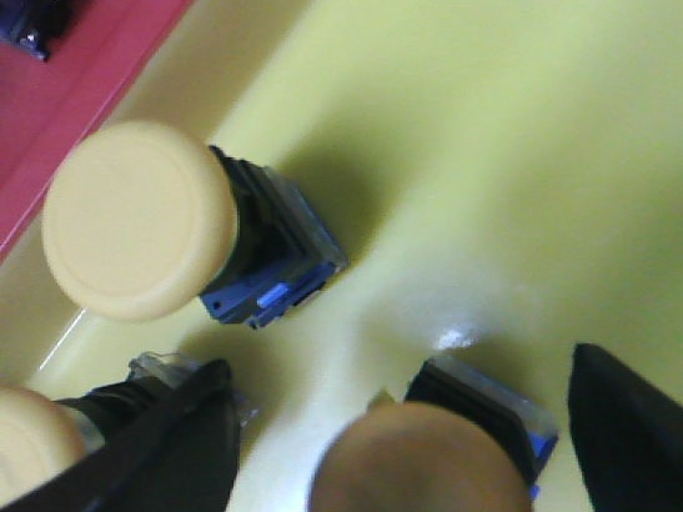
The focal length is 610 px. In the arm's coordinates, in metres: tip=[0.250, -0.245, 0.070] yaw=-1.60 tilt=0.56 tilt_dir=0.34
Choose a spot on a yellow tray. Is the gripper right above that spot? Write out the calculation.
Yellow tray: at (599, 123)
Spot straight below the gripper: (411, 401)
Offset right in the image ≈ 0.044 m
Offset up in the image ≈ 0.070 m
Image right, in the arm's axes = (cos(yaw), sin(yaw)) = (cos(-1.60), sin(-1.60)) = (-0.029, -1.000)
Image up, in the arm's axes = (-sin(yaw), cos(yaw)) = (1.000, -0.029)
Move = offset right × image right + offset up × image up = 0.044 × (-0.029, -1.000) + 0.070 × (1.000, -0.029) = (0.069, -0.046) m
Goal = tip + move = (0.250, -0.245) + (0.069, -0.046) = (0.319, -0.291) m
Length of the move = √(0.069² + (-0.046)²) = 0.083 m
Lined up (within 0.02 m)? 0.083 ≥ 0.02, so no
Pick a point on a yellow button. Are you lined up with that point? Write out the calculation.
Yellow button: at (425, 478)
Spot straight below the gripper: (411, 401)
Offset right in the image ≈ 0.006 m
Offset up in the image ≈ -0.009 m
Image right, in the arm's axes = (cos(yaw), sin(yaw)) = (cos(-1.60), sin(-1.60)) = (-0.029, -1.000)
Image up, in the arm's axes = (-sin(yaw), cos(yaw)) = (1.000, -0.029)
Move = offset right × image right + offset up × image up = 0.006 × (-0.029, -1.000) + (-0.009) × (1.000, -0.029) = (-0.009, -0.006) m
Goal = tip + move = (0.250, -0.245) + (-0.009, -0.006) = (0.241, -0.251) m
Length of the move = √((-0.009)² + (-0.006)²) = 0.011 m
Lined up (within 0.02 m)? 0.011 < 0.02, so yes
